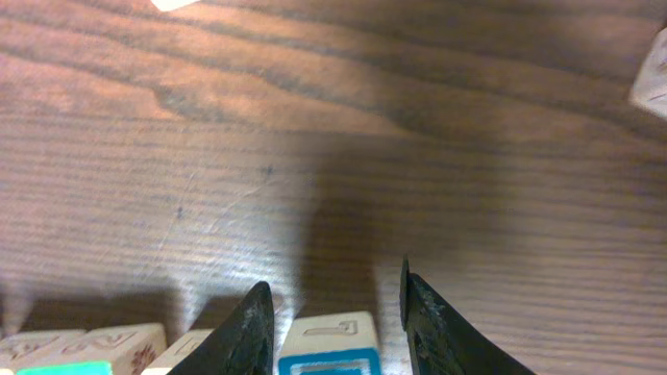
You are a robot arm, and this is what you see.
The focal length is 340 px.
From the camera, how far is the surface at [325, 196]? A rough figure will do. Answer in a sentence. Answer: Looking through the camera, the surface at [325, 196] is about 0.13 m away.
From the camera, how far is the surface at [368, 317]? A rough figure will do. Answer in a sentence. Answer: Looking through the camera, the surface at [368, 317] is about 0.12 m away.
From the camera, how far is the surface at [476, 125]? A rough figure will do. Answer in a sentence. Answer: Looking through the camera, the surface at [476, 125] is about 0.13 m away.
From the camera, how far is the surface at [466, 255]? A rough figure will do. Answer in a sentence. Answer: Looking through the camera, the surface at [466, 255] is about 0.13 m away.
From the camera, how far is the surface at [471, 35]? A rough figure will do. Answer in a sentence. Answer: Looking through the camera, the surface at [471, 35] is about 0.13 m away.
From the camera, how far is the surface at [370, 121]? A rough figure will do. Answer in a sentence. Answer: Looking through the camera, the surface at [370, 121] is about 0.13 m away.
